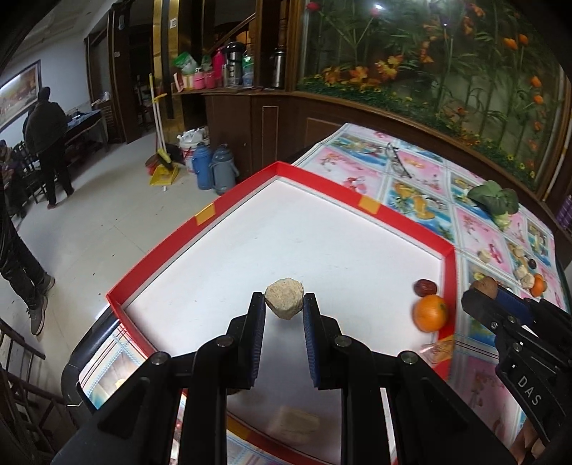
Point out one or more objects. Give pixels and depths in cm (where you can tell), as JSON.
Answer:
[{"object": "red-rimmed tray", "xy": [321, 186], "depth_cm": 26.5}, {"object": "dark red date", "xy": [425, 287], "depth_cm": 17.7}, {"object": "brown fruit", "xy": [484, 287]}, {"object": "pale beige rough chunk", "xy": [284, 299], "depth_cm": 11.5}]

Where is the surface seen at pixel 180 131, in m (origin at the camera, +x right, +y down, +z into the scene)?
(-0.919, -0.981, 1.628)

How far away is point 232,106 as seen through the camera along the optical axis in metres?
1.172

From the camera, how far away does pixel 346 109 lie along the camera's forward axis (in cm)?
101.9

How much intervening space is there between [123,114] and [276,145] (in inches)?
104.22

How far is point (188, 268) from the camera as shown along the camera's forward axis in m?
0.184

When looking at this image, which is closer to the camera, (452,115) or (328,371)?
(328,371)

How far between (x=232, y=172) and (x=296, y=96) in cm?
65.5

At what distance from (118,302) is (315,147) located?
387 millimetres

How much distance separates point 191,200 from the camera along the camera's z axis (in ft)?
4.833

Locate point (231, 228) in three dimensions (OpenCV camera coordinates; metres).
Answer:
(-0.053, -0.014, 0.221)

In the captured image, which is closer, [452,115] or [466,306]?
[466,306]

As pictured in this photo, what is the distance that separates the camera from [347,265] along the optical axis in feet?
0.665

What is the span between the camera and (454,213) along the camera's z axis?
0.989 feet

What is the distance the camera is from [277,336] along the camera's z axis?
0.498 ft

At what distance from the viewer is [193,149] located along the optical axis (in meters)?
1.467

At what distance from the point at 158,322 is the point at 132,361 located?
43 millimetres

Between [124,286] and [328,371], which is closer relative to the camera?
[328,371]
